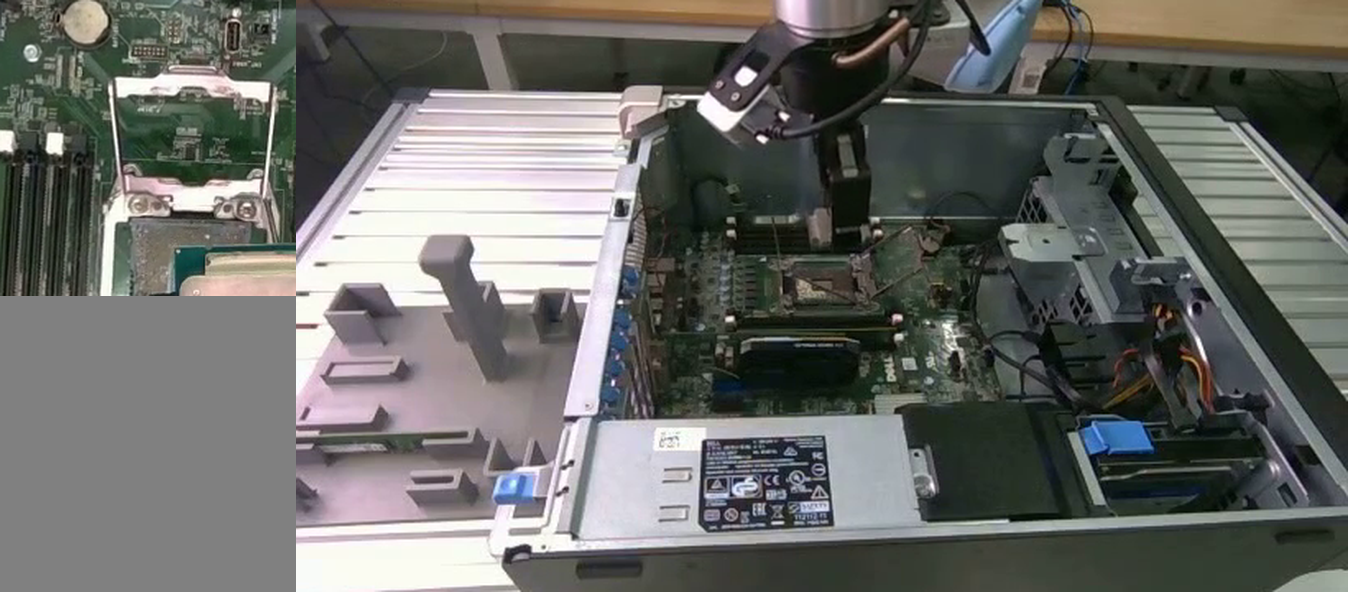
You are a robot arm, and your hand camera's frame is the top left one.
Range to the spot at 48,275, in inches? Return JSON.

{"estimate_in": 10.1}

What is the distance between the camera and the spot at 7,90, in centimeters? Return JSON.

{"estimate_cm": 26.2}

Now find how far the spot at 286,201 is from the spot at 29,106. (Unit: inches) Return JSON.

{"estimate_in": 4.7}

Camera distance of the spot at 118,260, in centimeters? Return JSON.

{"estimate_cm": 25.3}

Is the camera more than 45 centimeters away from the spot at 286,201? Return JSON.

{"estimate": false}

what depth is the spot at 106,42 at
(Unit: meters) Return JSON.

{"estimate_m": 0.258}

